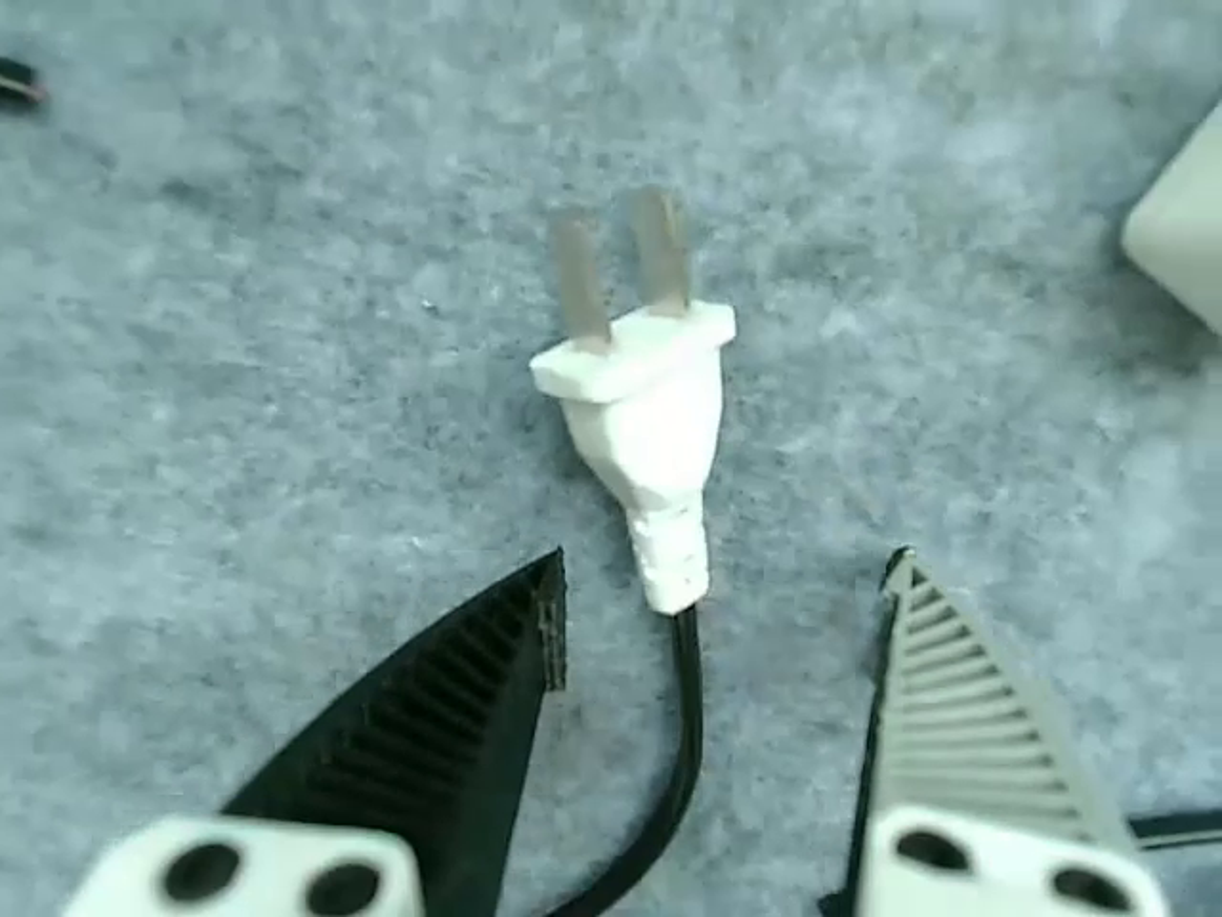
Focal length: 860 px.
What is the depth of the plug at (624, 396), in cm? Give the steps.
Real span: about 2.3 cm
Opposite edges: (538, 388), (721, 407)
Apparent span = sqrt((721 - 538)^2 + (407 - 388)^2) = 184 px
Depth = focal length * real span / apparent span = 860 * 2.3 / 184 = 10.7 cm
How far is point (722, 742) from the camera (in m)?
0.138
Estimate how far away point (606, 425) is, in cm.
10.1
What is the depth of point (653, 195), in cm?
10.6
